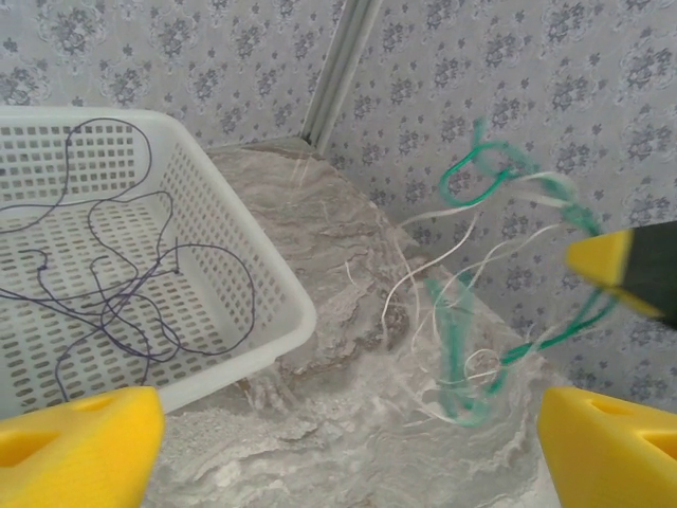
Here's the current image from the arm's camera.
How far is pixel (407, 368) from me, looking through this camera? 49.6 centimetres
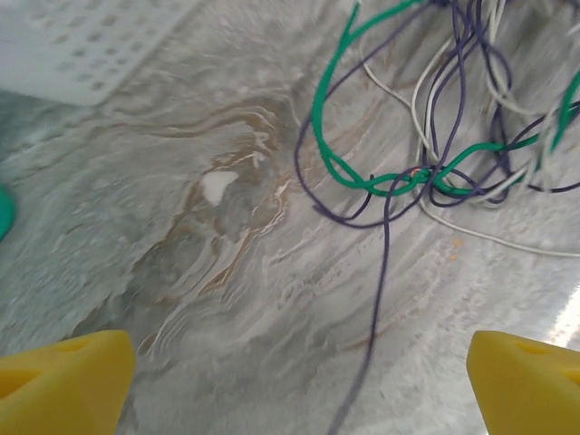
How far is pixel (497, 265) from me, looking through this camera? 16.3 centimetres
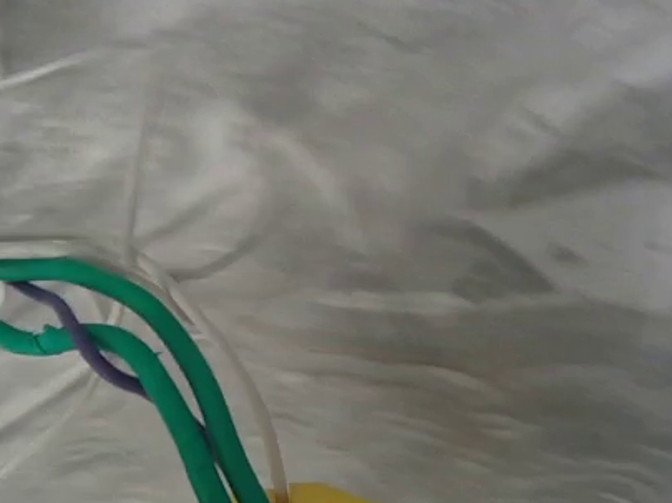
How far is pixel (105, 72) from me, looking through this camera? 12.9 centimetres
